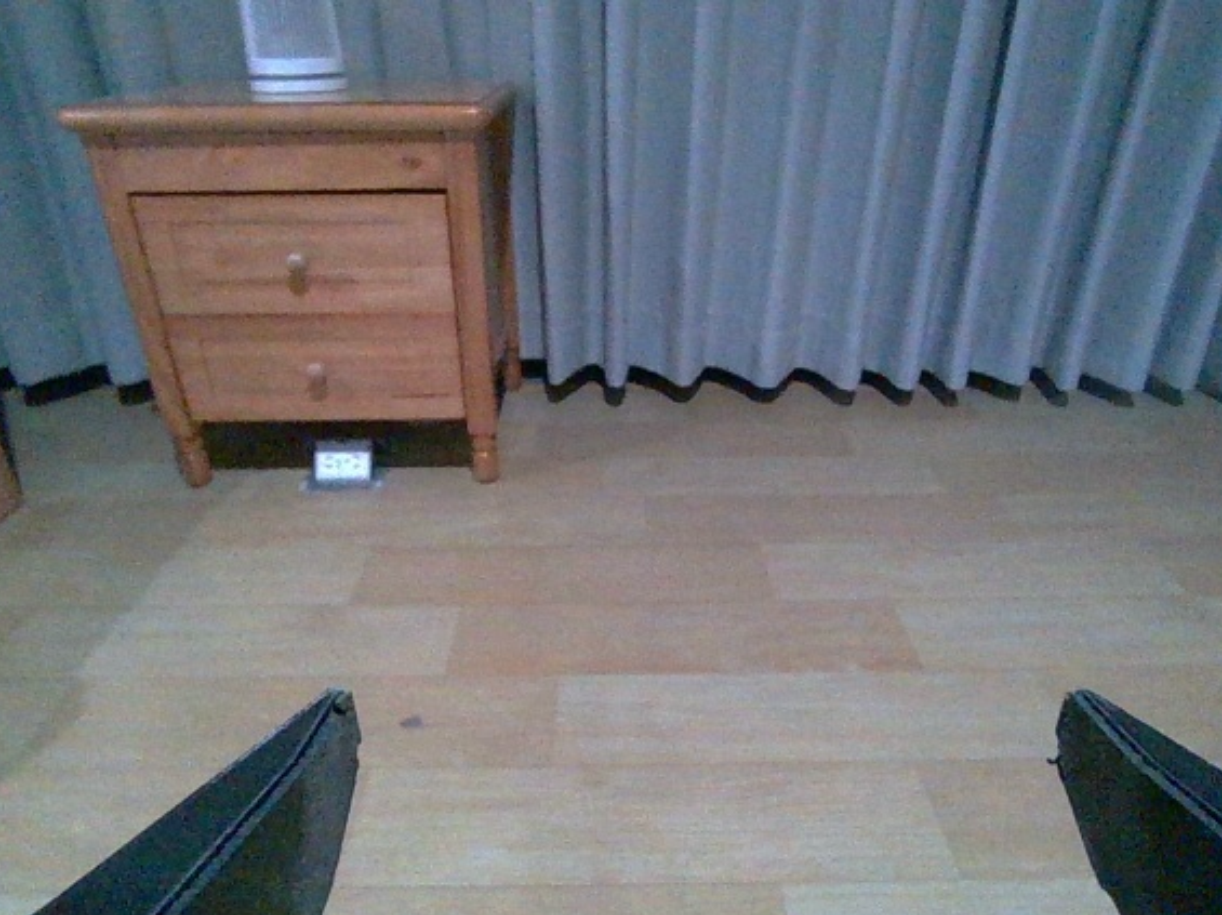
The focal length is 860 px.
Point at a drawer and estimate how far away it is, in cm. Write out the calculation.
Pixel: (206, 254)
Endpoints: (145, 254), (448, 254)
Apparent size = 448 - 145 = 303 px
Real size ≈ 38.0 cm
Depth = focal length * real size / apparent size = 860 * 38.0 / 303 = 107.9 cm
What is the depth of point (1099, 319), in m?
1.443
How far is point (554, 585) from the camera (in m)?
1.063
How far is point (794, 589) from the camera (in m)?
1.058
